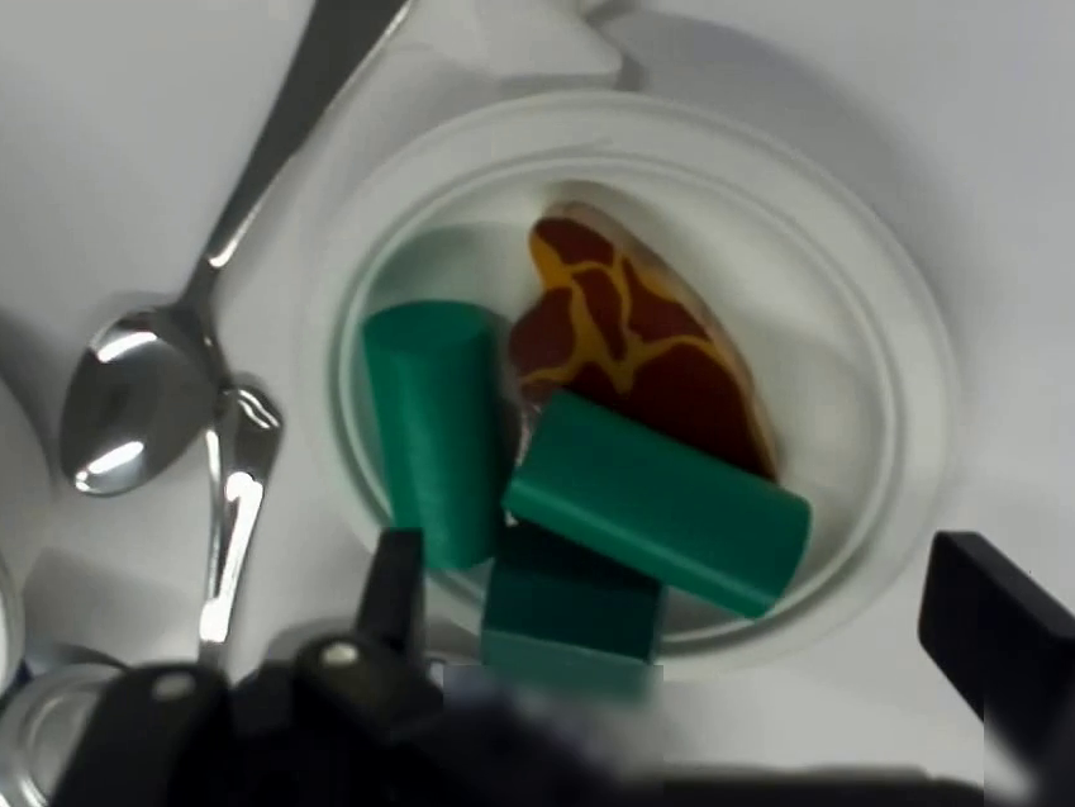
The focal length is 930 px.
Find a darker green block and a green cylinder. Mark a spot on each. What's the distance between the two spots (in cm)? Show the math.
Darker green block: pixel (571, 594), depth: about 22.3 cm
Green cylinder: pixel (440, 431), depth: about 21.3 cm
Gap in the image plane: about 5.0 cm
Depth gap = 22.3 - 21.3 = 1.0 cm
Distance = sqrt(gap in the image plane^2 + depth gap^2) = sqrt(5.0^2 + 1.0^2) = 5.1 cm
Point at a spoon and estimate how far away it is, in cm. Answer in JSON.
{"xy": [142, 393], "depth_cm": 25.0}
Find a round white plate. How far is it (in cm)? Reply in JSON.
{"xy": [921, 380], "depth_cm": 20.1}
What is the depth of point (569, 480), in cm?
20.1
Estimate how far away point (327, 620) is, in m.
0.30
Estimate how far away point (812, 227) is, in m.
0.19
